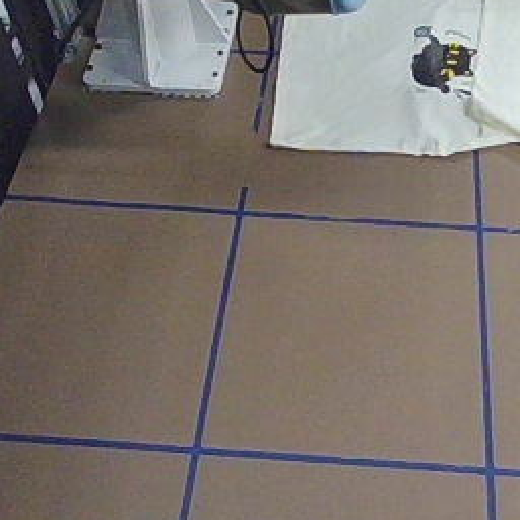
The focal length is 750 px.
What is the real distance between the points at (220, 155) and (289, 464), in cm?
57.0
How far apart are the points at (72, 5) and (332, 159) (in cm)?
57.8
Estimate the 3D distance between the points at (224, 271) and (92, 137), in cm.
38.7
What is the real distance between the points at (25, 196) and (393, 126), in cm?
64.8
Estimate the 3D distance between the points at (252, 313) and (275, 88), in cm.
48.4
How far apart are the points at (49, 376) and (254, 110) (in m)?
0.595
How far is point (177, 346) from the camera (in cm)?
111.1
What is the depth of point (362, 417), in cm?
104.8
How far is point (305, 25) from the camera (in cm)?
152.2
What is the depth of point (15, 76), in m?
1.380
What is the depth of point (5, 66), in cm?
133.5
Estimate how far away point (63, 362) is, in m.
1.095
